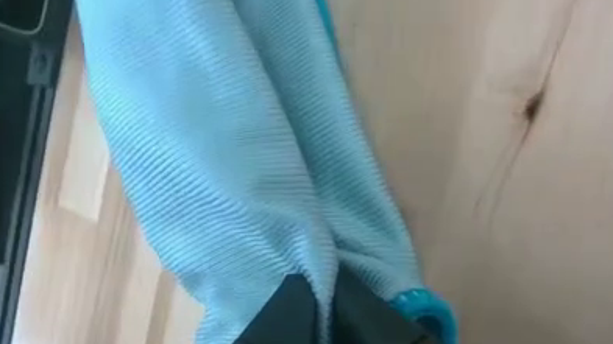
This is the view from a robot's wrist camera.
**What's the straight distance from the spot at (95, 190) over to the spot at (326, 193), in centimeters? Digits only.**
11.5

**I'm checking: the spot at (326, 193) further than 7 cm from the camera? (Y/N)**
Y

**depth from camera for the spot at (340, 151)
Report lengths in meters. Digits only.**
0.121

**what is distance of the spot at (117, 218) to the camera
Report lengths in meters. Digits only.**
0.183

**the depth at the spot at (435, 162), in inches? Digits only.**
4.5

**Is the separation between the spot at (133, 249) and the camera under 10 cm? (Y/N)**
N

